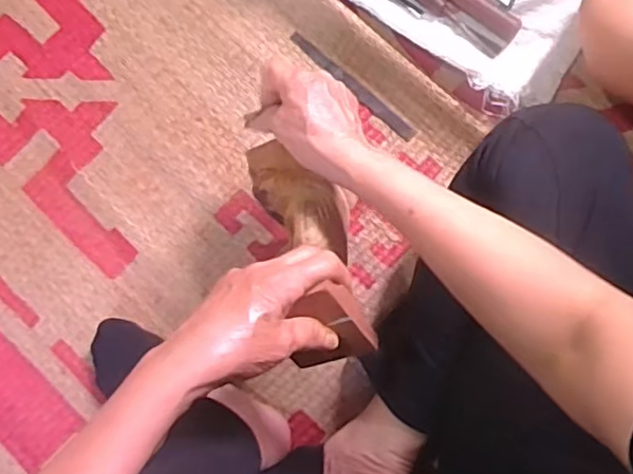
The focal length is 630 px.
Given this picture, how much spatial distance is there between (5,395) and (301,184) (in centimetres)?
37.7

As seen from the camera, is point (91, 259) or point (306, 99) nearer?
point (306, 99)

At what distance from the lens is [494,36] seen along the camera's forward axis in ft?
2.020

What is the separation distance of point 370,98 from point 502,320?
305 mm

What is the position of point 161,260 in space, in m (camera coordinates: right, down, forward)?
(-0.158, 0.023, 0.654)

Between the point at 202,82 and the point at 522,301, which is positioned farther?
the point at 202,82

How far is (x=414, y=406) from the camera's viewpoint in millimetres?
561

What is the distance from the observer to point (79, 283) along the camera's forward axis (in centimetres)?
65.6

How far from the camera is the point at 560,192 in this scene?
0.486m

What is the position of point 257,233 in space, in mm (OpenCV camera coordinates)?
(-60, -4, 643)

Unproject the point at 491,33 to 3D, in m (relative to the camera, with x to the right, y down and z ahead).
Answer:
(0.175, -0.204, 0.615)

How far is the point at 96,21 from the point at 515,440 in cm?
57.7

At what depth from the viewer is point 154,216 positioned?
656mm

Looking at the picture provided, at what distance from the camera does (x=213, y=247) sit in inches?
25.48

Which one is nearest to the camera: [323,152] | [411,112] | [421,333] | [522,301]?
[522,301]

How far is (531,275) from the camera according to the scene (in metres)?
0.403

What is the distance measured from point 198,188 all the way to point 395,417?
294 millimetres

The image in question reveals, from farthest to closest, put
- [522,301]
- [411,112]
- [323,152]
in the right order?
[411,112], [323,152], [522,301]

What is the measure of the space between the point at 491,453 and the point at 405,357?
104 mm

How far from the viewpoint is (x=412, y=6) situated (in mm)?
625

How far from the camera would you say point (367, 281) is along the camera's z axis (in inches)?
24.98

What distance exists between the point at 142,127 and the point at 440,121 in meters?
0.308

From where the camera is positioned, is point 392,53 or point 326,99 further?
point 392,53
